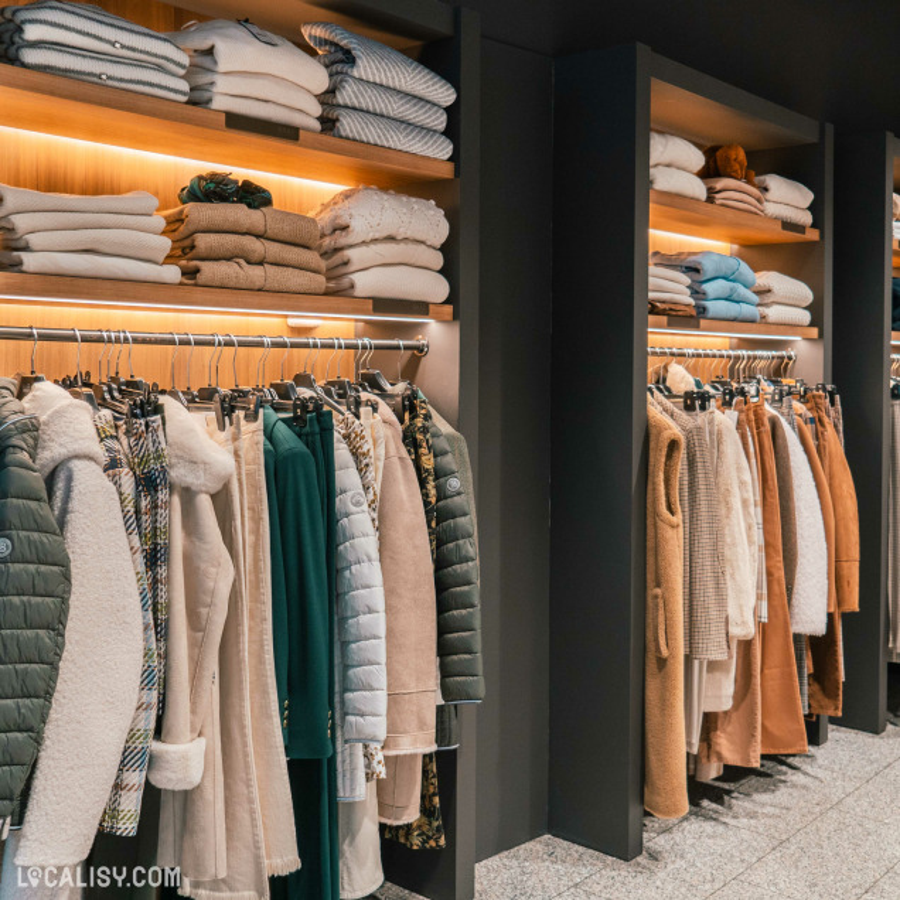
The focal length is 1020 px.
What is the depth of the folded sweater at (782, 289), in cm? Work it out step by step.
Edge pixels: (752, 289), (813, 294)
True size ≈ 23.7 cm
Apparent size = √((813 - 752)² + (294 - 289)²) = 61 px
Distance from the camera = focal length × true size / apparent size = 1020 × 23.7 / 61 = 396.3 cm
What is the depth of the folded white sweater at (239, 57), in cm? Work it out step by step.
Edge pixels: (168, 33), (327, 71)
True size ≈ 36.9 cm
Apparent size = √((327 - 168)² + (71 - 33)²) = 163 px
Distance from the camera = focal length × true size / apparent size = 1020 × 36.9 / 163 = 230.9 cm
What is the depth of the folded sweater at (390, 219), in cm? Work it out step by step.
Edge pixels: (315, 219), (445, 216)
True size ≈ 33.5 cm
Apparent size = √((445 - 315)² + (219 - 216)²) = 130 px
Distance from the camera = focal length × true size / apparent size = 1020 × 33.5 / 130 = 262.8 cm
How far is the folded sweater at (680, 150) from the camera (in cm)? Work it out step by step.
Edge pixels: (649, 149), (705, 158)
True size ≈ 19.1 cm
Apparent size = √((705 - 649)² + (158 - 149)²) = 57 px
Distance from the camera = focal length × true size / apparent size = 1020 × 19.1 / 57 = 341.8 cm
